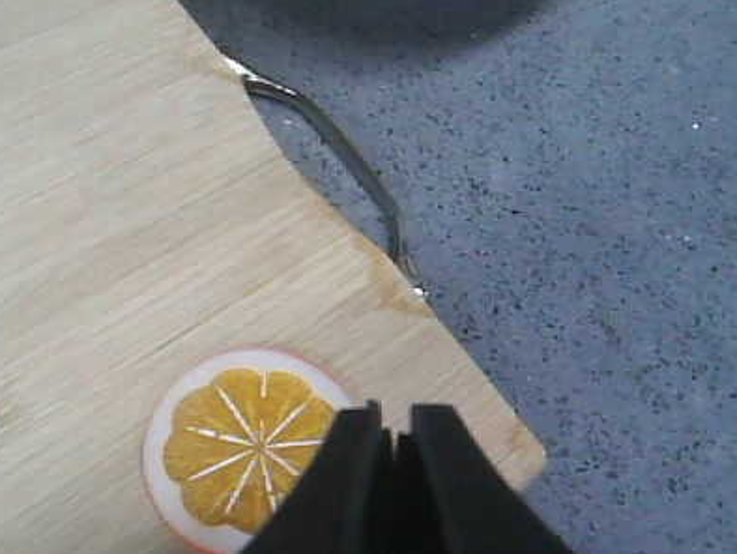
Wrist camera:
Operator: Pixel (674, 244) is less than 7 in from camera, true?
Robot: no
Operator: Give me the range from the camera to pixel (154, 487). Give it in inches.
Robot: 9.5 in
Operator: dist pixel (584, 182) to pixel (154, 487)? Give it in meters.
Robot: 0.181 m
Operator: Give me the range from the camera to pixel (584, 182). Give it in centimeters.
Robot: 32.6 cm
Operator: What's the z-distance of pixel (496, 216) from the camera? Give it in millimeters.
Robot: 314 mm
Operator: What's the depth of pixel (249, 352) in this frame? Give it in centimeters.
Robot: 25.9 cm
